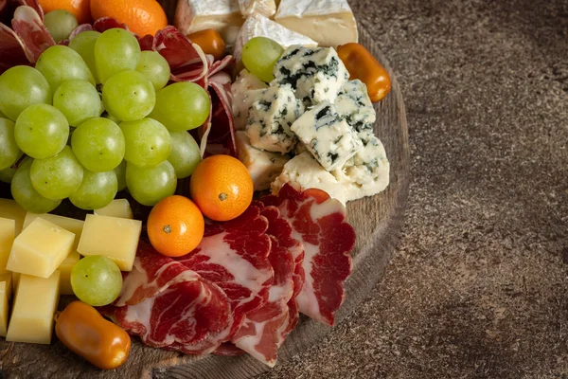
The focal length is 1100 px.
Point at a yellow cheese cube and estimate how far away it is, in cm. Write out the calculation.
Location: (34, 309)
Endpoints: (24, 341), (54, 272)
Size in the image = √((54 − 24)² + (341 − 272)²) = 75 px
Actual size ≈ 3.0 cm
Depth = focal length × actual size / size in the image = 1100 × 3.0 / 75 = 44.0 cm
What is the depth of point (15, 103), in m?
0.445
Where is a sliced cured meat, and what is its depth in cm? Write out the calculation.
Location: (318, 247)
Endpoints: (307, 189), (333, 323)
Size in the image = √((333 − 307)² + (323 − 189)²) = 136 px
Actual size ≈ 5.9 cm
Depth = focal length × actual size / size in the image = 1100 × 5.9 / 136 = 47.7 cm
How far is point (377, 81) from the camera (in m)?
0.529
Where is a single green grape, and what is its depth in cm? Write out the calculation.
Location: (62, 66)
Endpoints: (38, 59), (92, 74)
Size in the image = √((92 − 38)² + (74 − 59)²) = 56 px
Actual size ≈ 2.3 cm
Depth = focal length × actual size / size in the image = 1100 × 2.3 / 56 = 45.2 cm
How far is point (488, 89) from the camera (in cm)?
63.0
